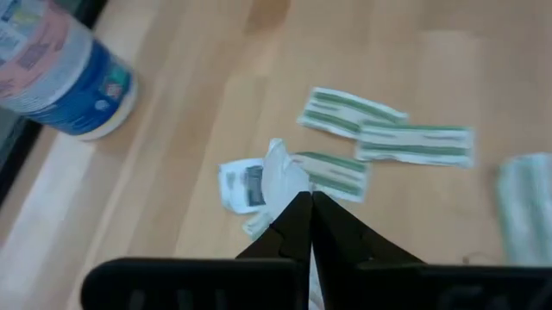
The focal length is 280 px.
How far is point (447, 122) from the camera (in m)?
0.230
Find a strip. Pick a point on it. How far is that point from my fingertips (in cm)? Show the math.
Where the fingertips would meet: pixel (304, 206), depth: about 11.0 cm
Strip: pixel (437, 145), depth: about 22.4 cm
Ahead = object depth - fingertip depth = 22.4 - 11.0 = 11.4 cm
Right of the fingertips: about 11.9 cm
Down from the fingertips: about -2.9 cm
Straight-line distance = sqrt(ahead^2 + right^2 + down^2) = sqrt(11.4^2 + 11.9^2 + (-2.9)^2) = 16.7 cm
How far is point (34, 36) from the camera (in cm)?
21.6
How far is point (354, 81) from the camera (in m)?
0.265
